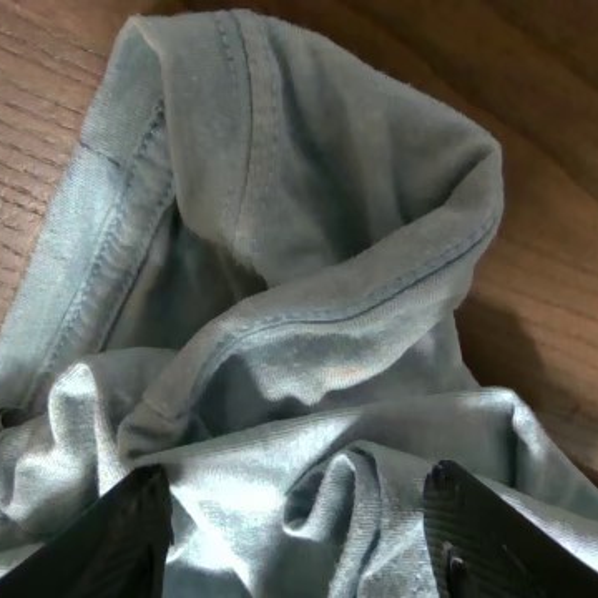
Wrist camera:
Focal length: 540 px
From the current fingertip position, the cloth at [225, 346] is reached by moving 12 mm left, 24 mm up and 10 mm forward.
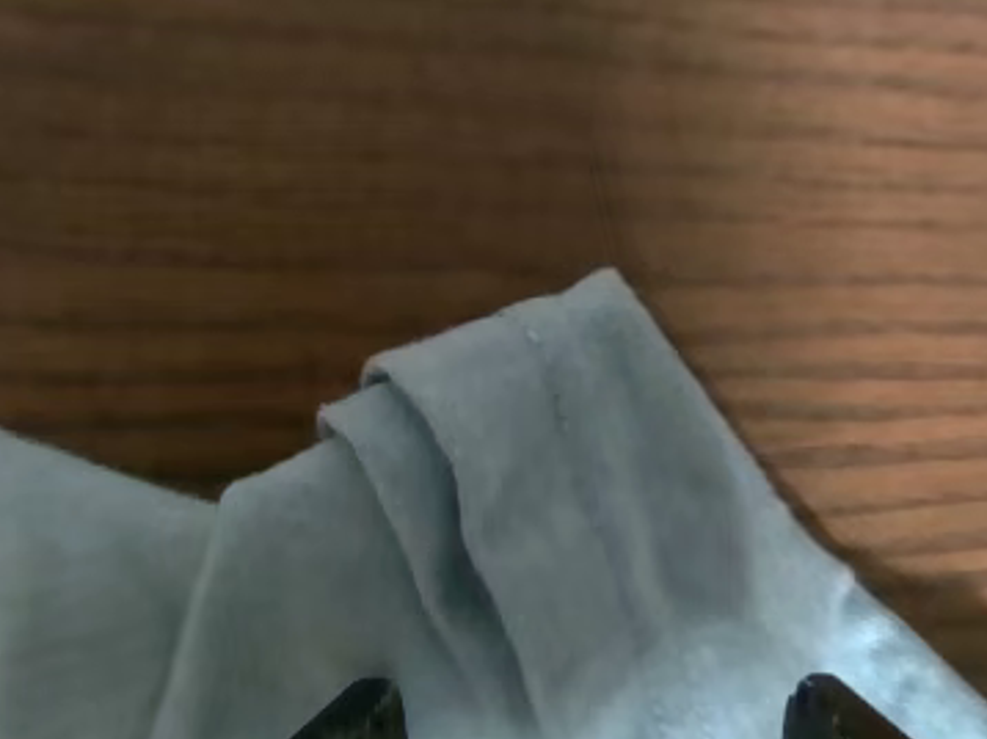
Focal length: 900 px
From the current fingertip position, the cloth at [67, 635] is reached by moving 55 mm left, 10 mm up and 2 mm forward.
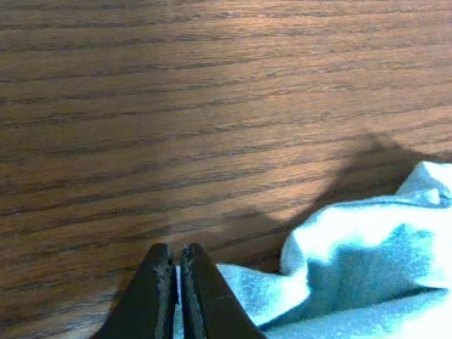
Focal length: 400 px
From the current fingertip position, the cloth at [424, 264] is reached by moving 75 mm right, 18 mm down and 17 mm forward.
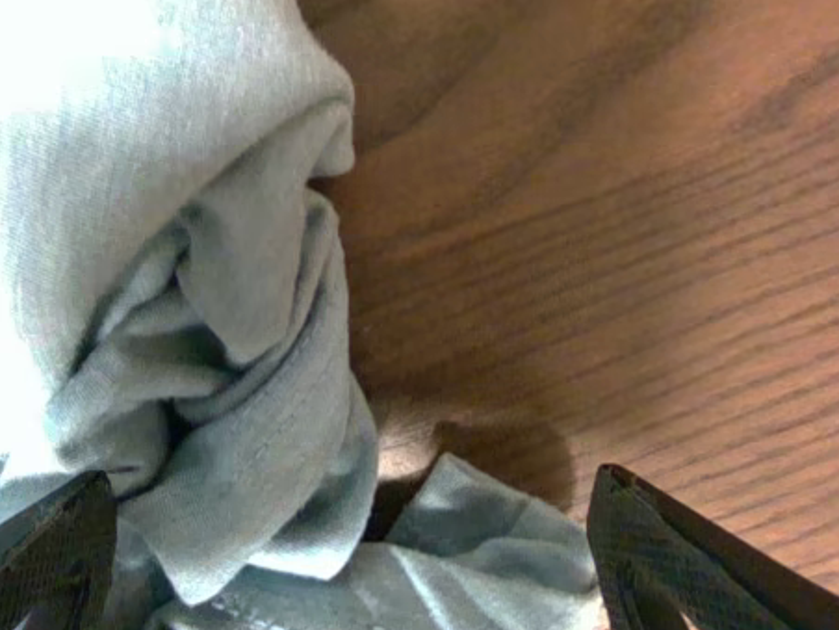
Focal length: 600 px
From the current fingertip position, the cloth at [52, 298] is reached by moving 41 mm left, 36 mm up and 5 mm forward.
